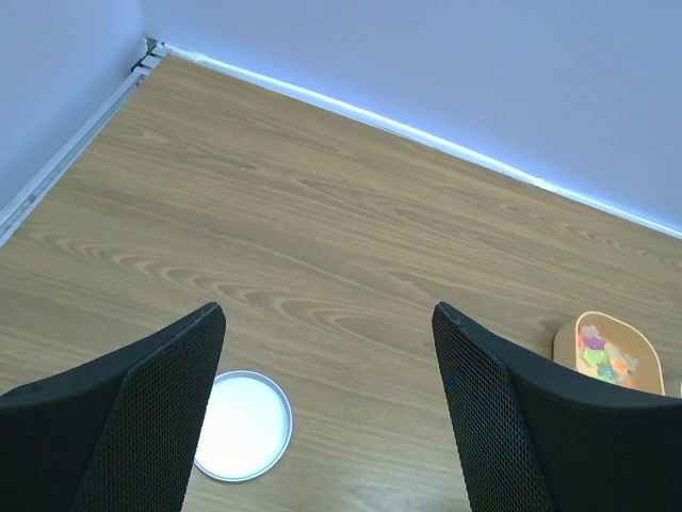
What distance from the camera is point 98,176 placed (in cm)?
43.7

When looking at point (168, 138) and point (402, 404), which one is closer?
point (402, 404)

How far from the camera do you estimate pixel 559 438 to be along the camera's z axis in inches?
2.50

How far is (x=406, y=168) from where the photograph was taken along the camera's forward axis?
568 millimetres

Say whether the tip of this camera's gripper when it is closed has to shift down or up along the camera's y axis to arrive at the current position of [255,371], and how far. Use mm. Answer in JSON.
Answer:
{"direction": "down", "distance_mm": 80}

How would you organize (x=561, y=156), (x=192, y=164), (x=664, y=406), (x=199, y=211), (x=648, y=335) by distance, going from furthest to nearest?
(x=561, y=156), (x=648, y=335), (x=192, y=164), (x=199, y=211), (x=664, y=406)

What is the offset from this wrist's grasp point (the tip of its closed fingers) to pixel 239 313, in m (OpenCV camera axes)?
(-0.093, 0.031, 0.249)

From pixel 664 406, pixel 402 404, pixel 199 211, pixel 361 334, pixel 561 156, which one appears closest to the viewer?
pixel 664 406

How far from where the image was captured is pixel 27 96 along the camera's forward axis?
0.42 m

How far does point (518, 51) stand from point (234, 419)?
519 millimetres

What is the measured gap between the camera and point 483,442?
0.10 metres

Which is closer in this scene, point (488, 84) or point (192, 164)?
point (192, 164)

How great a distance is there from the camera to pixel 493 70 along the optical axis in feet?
1.75

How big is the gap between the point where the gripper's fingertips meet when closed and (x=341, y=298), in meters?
0.29

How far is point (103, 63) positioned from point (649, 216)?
81.8 centimetres

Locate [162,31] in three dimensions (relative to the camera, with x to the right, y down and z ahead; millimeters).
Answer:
(-258, -326, 587)

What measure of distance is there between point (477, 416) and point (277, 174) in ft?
1.44

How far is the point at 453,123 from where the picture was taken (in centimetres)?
60.4

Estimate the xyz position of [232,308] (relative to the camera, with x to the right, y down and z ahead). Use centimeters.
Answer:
(-10.6, 4.6, 39.9)

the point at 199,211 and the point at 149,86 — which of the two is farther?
the point at 149,86

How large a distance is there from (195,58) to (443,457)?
1.951 feet

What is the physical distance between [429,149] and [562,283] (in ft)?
0.83

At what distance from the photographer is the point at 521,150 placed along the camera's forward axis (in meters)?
0.61

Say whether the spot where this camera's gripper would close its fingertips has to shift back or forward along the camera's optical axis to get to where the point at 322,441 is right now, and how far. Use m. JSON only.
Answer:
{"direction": "forward", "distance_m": 0.207}

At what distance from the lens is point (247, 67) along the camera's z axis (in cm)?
60.2

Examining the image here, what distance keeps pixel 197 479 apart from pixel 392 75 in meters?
0.52

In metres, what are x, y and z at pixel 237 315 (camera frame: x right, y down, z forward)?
(-0.101, 0.051, 0.396)
